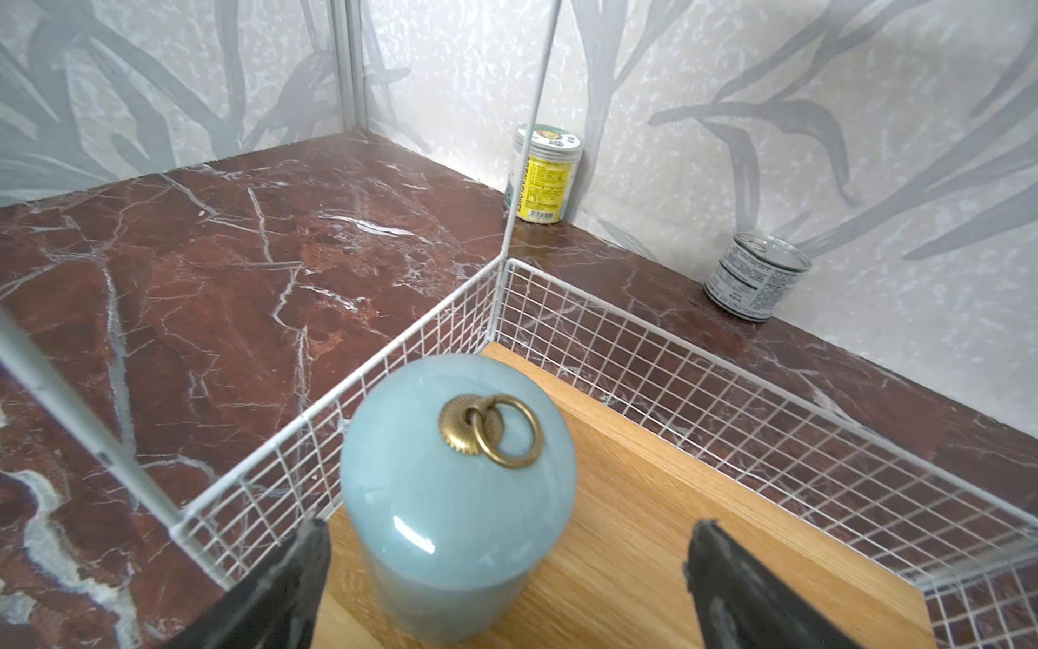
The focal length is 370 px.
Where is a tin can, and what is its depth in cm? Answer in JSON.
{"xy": [762, 264], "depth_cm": 35.5}
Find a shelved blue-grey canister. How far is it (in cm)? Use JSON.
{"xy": [459, 463], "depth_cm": 11.4}
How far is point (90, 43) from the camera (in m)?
0.35
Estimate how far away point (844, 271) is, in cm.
38.5
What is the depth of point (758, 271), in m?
0.36
